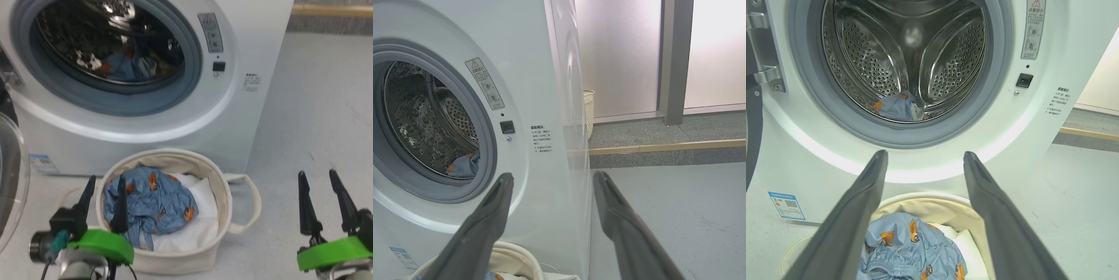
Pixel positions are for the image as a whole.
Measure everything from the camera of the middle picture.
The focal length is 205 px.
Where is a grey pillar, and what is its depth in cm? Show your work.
Position in the image: (673, 62)
Edge pixels: (661, 61), (688, 63)
Apparent size = sqrt((688 - 661)^2 + (63 - 61)^2) = 27 px
True size: about 13.1 cm
Distance from the camera = focal length * true size / apparent size = 205 * 13.1 / 27 = 99.5 cm
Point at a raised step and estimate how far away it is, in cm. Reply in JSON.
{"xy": [704, 156], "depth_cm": 92.0}
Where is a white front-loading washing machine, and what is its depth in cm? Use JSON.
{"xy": [541, 75], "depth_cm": 28.3}
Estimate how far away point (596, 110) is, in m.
1.277
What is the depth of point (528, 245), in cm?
45.6
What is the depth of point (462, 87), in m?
0.329
